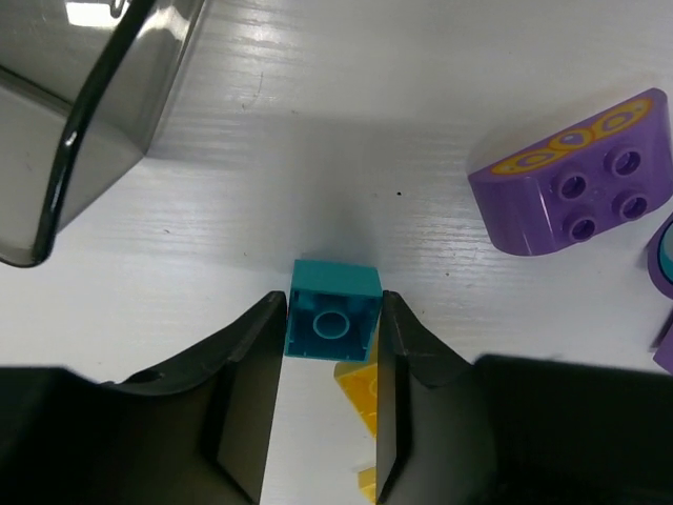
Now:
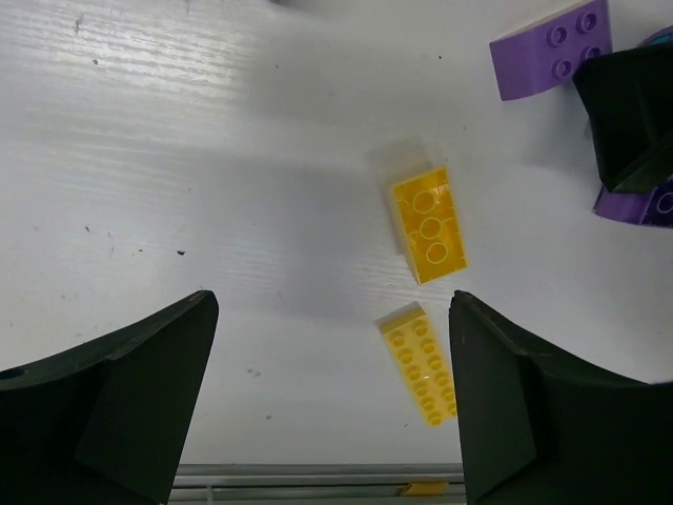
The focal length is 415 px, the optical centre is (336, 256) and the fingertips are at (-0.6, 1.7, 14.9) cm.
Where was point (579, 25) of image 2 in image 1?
[610, 168]
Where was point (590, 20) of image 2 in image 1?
[629, 160]
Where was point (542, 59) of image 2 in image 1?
[546, 214]
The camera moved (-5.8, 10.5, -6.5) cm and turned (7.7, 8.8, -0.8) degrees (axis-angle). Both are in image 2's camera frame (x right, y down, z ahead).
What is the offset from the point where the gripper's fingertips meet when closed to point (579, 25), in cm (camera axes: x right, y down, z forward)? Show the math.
Same point in image 1: (610, 168)
Lens distortion: small
With the camera's turn undone = (610, 168) rotated by (-7.7, -8.8, 0.8) degrees = (523, 233)
Shift in y = 233 - 25 = 208 px
Pixels from centre = 233 - 256 = -23 px
Depth = (focal length * move down - pixels from centre * move ahead) / shift = (415 * 10.5 - (-23) * (-6.5)) / 208 = (4357.5 - 149.5) / 208 = 4208 / 208 = 20.2 cm
Right of the camera ≈ 12.0 cm
Down from the camera ≈ -11.4 cm
From the fingertips = (right, down, depth) - fingertips = (12.0, -11.4, 20.2) - (-0.6, 1.7, 14.9) = (12.6, -13.1, 5.3) cm
Between the fingers? no
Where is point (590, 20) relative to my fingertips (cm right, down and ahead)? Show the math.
Same point in image 1: (629, 160)
Lens distortion: small
With the camera's turn undone = (629, 160) rotated by (-7.7, -8.8, 0.8) degrees = (538, 226)
Shift in y = 226 - 20 = 206 px
Pixels from centre = 226 - 256 = -30 px
Depth = (focal length * move down - pixels from centre * move ahead) / shift = (415 * 10.5 - (-30) * (-6.5)) / 206 = (4357.5 - 195) / 206 = 4162.5 / 206 = 20.2 cm
Right of the camera ≈ 12.6 cm
Down from the camera ≈ -11.7 cm
From the fingertips = (right, down, depth) - fingertips = (12.6, -11.7, 20.2) - (-0.6, 1.7, 14.9) = (13.2, -13.4, 5.3) cm
Between the fingers? no
